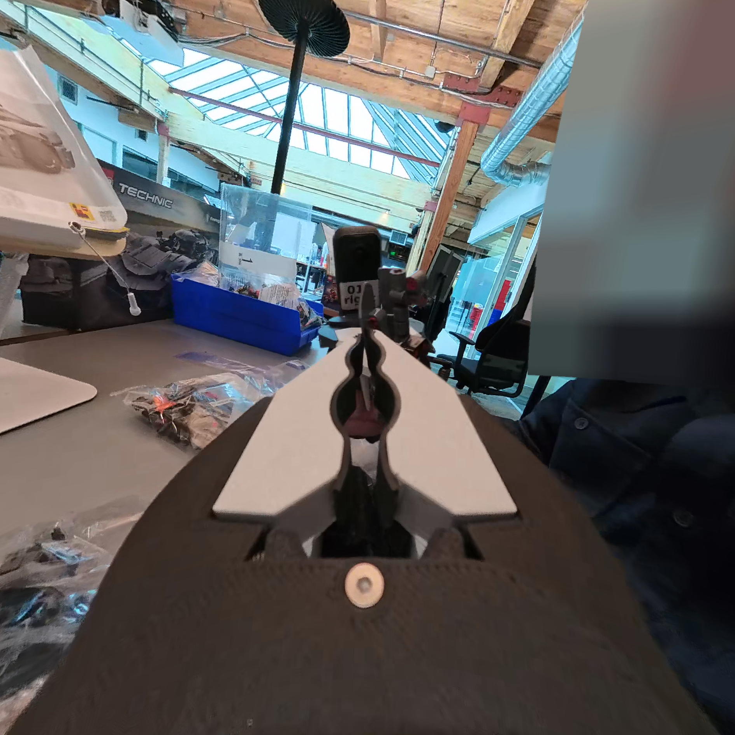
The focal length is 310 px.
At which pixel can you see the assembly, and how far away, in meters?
(394, 301), 0.153 meters

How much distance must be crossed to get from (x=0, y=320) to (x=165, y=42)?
196.16 inches

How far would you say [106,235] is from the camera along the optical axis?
1.108 feet

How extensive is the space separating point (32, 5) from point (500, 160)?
19.269ft

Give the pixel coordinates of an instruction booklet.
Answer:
(42,164)

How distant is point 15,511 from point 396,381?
11.17 inches

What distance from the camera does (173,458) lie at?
296 mm

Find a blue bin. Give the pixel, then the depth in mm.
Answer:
(244, 317), 651 mm

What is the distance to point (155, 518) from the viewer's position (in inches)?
2.46

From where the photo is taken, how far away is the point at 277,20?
4.672 ft

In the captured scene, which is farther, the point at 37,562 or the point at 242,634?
the point at 37,562

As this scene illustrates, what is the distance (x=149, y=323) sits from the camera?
632mm

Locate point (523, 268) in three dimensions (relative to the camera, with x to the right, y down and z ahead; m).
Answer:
(2.066, -1.314, 4.186)

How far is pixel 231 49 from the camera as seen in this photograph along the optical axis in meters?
3.683

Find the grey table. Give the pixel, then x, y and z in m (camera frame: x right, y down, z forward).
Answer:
(94,459), at (-0.235, 0.079, 0.269)

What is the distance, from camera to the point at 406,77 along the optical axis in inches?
140.91

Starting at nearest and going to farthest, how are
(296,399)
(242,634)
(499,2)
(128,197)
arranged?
1. (242,634)
2. (296,399)
3. (128,197)
4. (499,2)

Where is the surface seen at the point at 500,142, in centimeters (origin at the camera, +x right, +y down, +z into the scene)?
(146.8, -249.9, 349.4)

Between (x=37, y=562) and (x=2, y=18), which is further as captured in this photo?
(x=2, y=18)

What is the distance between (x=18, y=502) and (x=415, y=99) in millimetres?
4823

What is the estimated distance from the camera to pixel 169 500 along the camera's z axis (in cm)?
6.6
